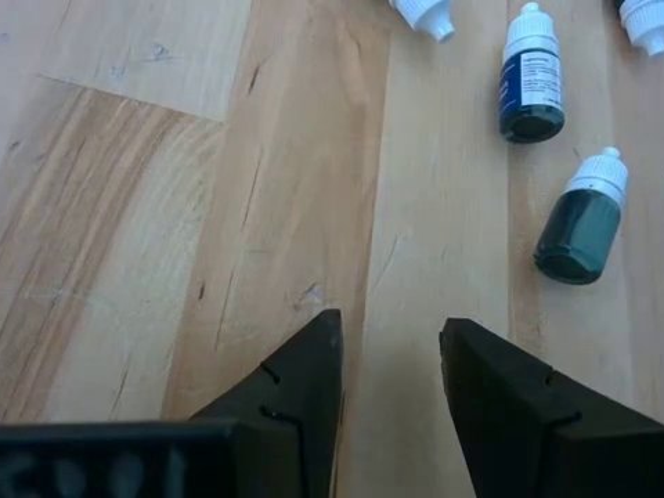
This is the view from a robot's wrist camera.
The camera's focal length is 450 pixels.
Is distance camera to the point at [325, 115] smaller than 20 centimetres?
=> yep
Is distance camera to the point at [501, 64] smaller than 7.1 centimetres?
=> nope
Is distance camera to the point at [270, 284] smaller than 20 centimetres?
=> yep
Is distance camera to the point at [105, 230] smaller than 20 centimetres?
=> yep
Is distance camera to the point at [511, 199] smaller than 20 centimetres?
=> yep
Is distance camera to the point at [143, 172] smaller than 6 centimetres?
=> nope
